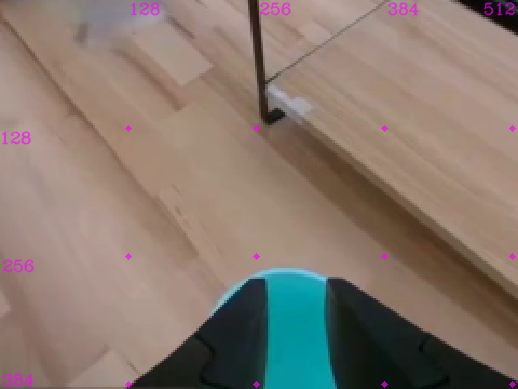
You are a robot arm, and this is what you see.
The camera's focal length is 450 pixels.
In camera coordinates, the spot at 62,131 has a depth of 437 millimetres.
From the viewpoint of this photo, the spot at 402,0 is 431 millimetres away.
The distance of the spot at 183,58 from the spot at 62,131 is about 144 millimetres.
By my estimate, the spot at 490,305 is 314 millimetres from the camera.
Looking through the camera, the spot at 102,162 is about 412 millimetres away.
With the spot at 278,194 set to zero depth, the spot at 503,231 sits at -83 millimetres.
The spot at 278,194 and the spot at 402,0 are 226 millimetres apart.
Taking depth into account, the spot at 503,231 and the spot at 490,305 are 58 millimetres apart.
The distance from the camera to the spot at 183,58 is 479 millimetres.
